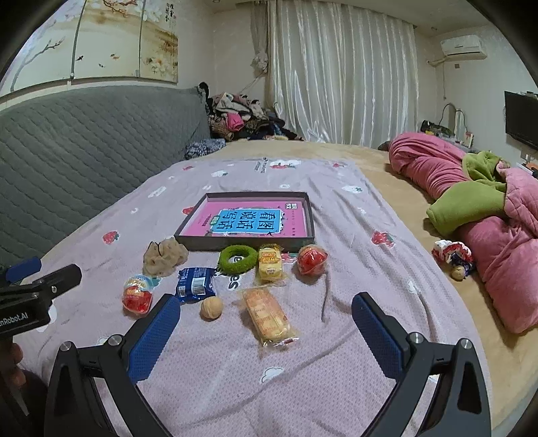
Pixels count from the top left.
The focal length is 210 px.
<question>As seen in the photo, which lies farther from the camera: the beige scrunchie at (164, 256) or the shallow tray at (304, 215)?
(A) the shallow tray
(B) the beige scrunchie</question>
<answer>(A)</answer>
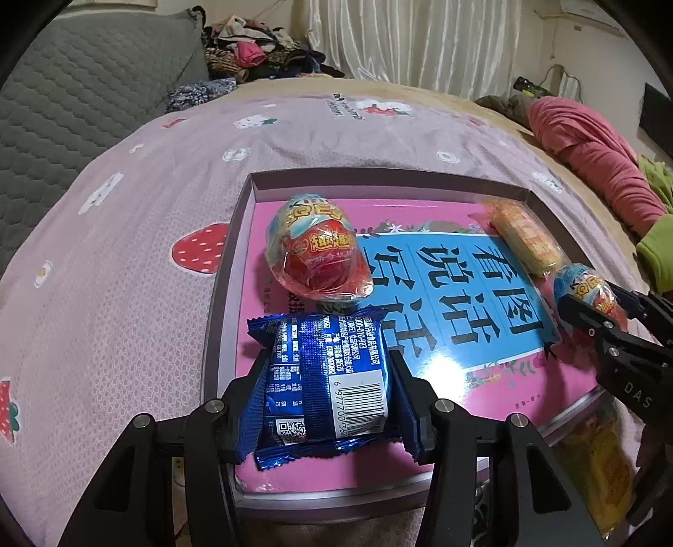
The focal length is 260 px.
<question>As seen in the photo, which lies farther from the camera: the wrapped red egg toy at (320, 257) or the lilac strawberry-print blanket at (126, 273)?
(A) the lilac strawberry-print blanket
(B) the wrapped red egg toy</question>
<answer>(A)</answer>
